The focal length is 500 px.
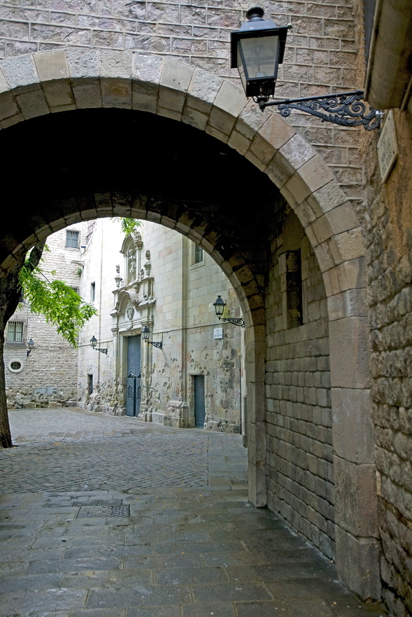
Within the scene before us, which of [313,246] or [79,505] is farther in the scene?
[79,505]

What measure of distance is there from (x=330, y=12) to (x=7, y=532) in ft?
16.9

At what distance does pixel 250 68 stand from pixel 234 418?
9.79 m

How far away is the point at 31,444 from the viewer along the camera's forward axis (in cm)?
1034

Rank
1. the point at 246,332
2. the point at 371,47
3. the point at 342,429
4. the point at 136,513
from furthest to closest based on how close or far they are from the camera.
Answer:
the point at 246,332, the point at 136,513, the point at 342,429, the point at 371,47

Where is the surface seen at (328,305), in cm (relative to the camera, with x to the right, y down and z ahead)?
(89, -2, 364)

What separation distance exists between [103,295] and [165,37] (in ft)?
58.6

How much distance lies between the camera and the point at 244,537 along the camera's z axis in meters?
4.39

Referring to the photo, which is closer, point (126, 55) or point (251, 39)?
point (251, 39)

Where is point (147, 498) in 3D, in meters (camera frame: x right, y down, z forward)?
(-0.67, 2.16, 5.70)

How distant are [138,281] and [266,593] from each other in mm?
14034

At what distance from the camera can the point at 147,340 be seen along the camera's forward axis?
51.4 feet

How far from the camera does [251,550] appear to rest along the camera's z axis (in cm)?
405

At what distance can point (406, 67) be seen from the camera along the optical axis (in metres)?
2.15

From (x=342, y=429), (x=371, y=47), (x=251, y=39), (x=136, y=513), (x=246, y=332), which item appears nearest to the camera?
(x=371, y=47)

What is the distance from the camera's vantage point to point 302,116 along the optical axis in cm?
370

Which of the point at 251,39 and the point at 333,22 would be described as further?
the point at 333,22

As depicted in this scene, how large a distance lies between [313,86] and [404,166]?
1.46m

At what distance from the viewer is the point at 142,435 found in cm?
1159

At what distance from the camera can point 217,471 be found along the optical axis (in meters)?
7.27

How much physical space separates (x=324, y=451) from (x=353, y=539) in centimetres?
81

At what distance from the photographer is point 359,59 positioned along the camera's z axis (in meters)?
3.81

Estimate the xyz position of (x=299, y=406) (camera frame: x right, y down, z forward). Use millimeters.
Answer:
(862, 905, 4613)
